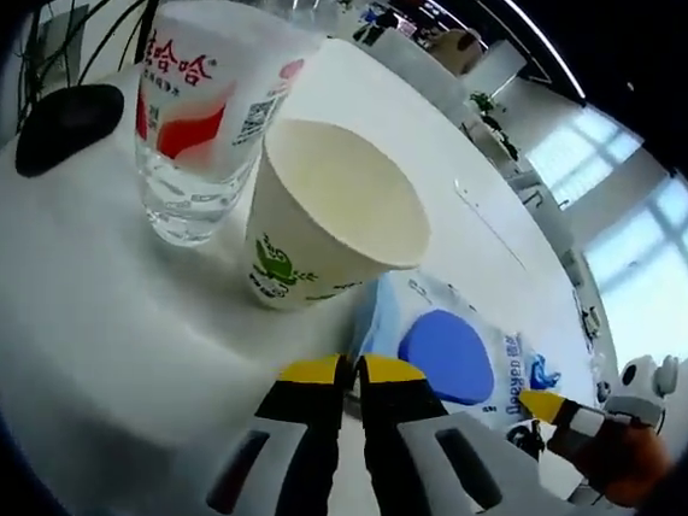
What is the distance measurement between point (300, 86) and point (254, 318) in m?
0.30

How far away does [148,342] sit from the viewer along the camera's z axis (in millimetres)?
87

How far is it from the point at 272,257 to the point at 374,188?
47mm

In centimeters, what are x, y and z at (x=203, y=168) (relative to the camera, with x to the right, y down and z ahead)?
(-4.8, -2.9, 7.2)

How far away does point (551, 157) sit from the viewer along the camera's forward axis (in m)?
2.69

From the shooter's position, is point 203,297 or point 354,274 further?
point 203,297

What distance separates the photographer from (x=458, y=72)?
1.89 metres

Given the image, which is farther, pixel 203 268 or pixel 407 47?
pixel 407 47

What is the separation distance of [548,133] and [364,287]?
4726 millimetres

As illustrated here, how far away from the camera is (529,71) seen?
3.18m

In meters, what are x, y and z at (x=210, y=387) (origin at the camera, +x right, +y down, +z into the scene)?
(-0.062, 0.061, 0.095)

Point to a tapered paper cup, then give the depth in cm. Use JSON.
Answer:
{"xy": [333, 229], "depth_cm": 7.1}

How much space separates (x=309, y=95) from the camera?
0.28 m

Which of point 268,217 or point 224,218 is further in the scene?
point 224,218

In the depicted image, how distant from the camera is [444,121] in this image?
70.2cm

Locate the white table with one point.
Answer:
[92, 306]

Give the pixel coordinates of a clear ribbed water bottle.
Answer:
[206, 112]

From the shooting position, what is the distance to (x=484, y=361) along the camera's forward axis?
0.18m

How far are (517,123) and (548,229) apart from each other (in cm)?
374.0

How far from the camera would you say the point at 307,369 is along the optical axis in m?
0.09
